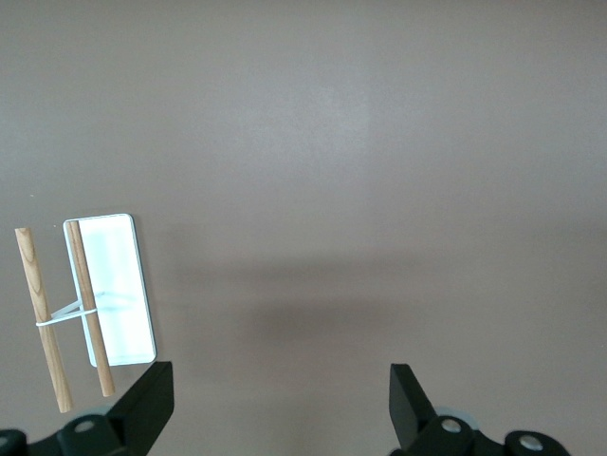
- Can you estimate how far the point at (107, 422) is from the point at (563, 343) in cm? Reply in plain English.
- About 65.9 cm.
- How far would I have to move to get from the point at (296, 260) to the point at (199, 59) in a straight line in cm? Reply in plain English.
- Just about 32.4 cm.
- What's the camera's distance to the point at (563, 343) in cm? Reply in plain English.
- I'd estimate 56.7 cm.
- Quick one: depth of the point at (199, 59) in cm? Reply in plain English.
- Close to 52.4 cm.
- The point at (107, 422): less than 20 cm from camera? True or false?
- true
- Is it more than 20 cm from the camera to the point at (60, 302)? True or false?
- true
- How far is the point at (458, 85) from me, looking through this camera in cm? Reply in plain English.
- Estimated at 51.8 cm.
